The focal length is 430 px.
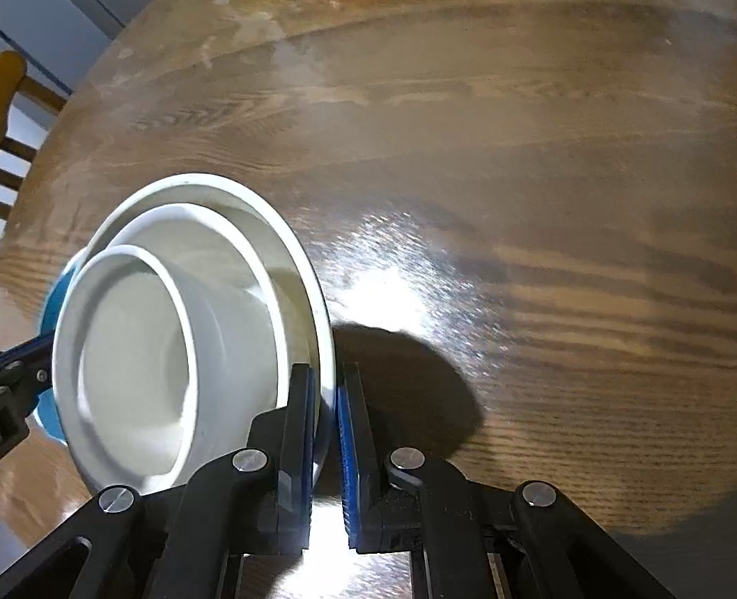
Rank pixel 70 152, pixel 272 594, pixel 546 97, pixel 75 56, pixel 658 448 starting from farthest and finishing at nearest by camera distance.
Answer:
1. pixel 75 56
2. pixel 70 152
3. pixel 546 97
4. pixel 272 594
5. pixel 658 448

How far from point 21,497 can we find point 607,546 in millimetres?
424

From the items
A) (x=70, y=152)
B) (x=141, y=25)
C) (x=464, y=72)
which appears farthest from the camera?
(x=141, y=25)

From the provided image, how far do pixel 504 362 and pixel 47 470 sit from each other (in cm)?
34.6

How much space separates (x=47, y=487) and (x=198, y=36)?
48.0 centimetres

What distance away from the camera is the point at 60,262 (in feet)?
1.094

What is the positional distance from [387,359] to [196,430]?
115 millimetres

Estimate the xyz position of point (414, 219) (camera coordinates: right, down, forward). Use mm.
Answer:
(25, -42, 225)

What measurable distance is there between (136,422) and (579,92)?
0.938ft

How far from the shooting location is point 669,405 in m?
0.154

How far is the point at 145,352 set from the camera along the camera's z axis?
0.152 metres

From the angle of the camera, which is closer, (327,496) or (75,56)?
(327,496)

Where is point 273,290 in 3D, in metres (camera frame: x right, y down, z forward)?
(-0.026, -0.002, 0.118)

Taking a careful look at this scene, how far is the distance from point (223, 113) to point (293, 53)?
78 millimetres

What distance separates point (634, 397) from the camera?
16.1cm

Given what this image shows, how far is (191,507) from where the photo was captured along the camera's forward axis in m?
0.065

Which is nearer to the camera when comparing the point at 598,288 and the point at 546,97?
the point at 598,288

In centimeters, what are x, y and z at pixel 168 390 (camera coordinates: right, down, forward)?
(-7.8, 3.8, 15.5)

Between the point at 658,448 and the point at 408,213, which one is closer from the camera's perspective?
the point at 658,448

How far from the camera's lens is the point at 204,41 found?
37.4 centimetres

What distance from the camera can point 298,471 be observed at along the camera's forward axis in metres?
0.080

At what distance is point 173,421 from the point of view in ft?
0.499

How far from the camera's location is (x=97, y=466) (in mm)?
129
